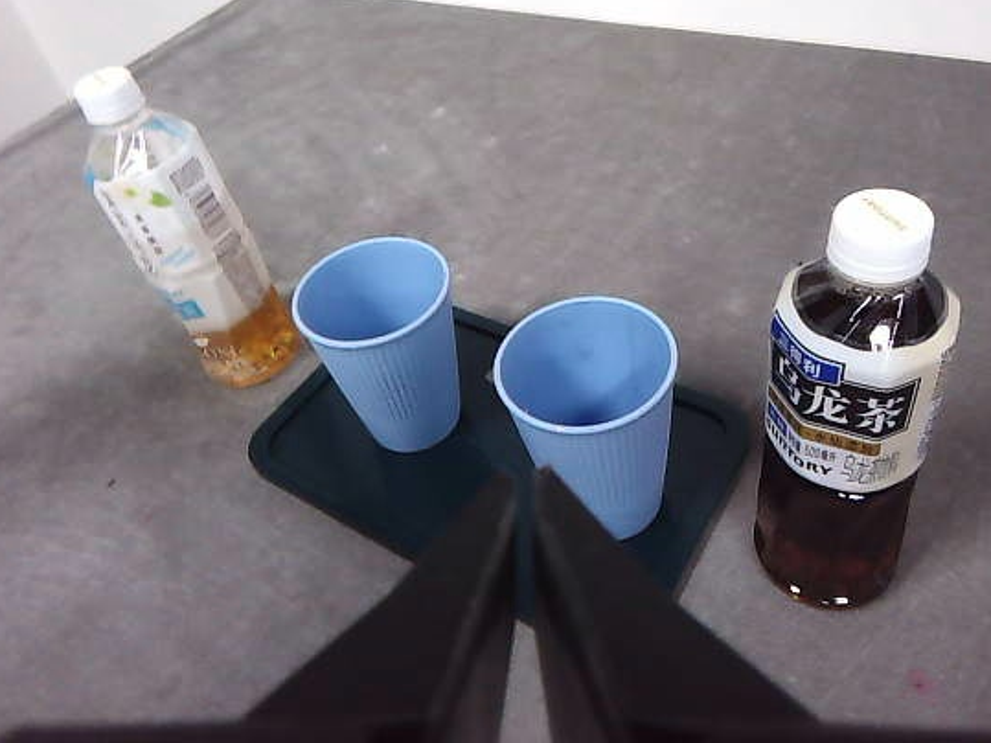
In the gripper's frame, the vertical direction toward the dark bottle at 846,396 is down.
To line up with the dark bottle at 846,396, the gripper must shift right.
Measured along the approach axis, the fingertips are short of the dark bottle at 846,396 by 14.0 cm.
